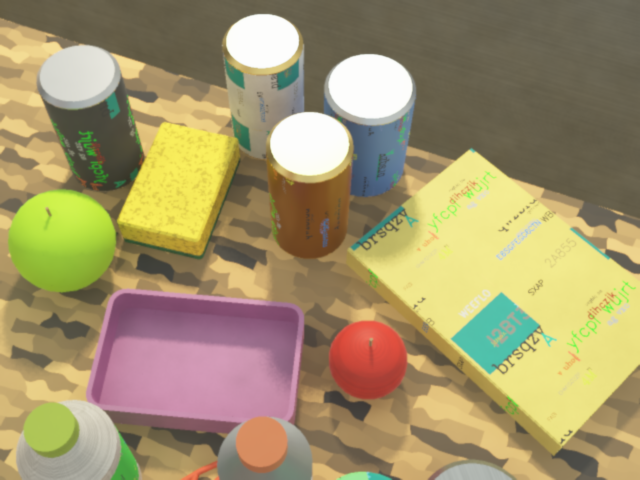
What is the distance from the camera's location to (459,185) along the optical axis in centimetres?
72.7

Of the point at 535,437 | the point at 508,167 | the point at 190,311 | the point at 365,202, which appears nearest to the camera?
the point at 535,437

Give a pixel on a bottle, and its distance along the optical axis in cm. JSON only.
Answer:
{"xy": [265, 452], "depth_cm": 48.3}

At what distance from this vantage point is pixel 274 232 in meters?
0.707

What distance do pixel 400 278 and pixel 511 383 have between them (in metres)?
0.120

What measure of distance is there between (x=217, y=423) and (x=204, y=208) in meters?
0.184

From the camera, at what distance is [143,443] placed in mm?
631

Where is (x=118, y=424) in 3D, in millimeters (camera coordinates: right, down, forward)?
(-154, 141, 638)

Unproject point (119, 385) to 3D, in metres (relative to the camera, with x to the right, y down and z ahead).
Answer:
(-0.156, 0.113, 0.651)

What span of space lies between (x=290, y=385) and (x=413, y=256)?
0.480ft

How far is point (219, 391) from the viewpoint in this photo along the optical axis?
65.0 cm

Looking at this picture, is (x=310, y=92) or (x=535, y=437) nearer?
(x=535, y=437)

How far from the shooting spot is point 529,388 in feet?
2.074

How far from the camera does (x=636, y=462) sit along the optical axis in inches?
24.73

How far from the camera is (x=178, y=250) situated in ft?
2.321

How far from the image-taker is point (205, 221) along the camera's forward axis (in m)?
0.696

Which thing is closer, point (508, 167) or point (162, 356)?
point (162, 356)

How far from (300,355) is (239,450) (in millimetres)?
168
